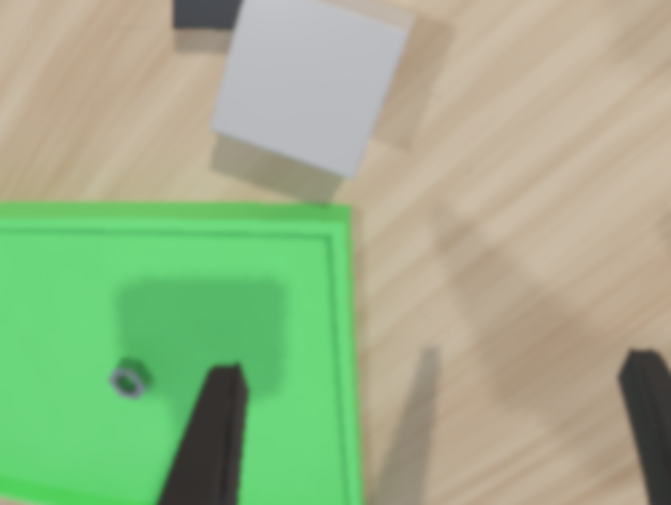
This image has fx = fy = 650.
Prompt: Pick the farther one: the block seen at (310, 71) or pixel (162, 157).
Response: Pixel (162, 157) is further.

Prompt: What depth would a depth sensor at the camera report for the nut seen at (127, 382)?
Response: Approximately 27.3 centimetres.

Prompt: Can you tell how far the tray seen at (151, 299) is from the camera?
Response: Approximately 25.2 centimetres.

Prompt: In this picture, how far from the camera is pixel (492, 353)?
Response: Maybe 24.3 centimetres.

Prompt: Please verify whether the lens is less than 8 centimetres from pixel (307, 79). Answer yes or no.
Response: no

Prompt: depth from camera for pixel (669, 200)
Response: The depth is 20.3 centimetres.

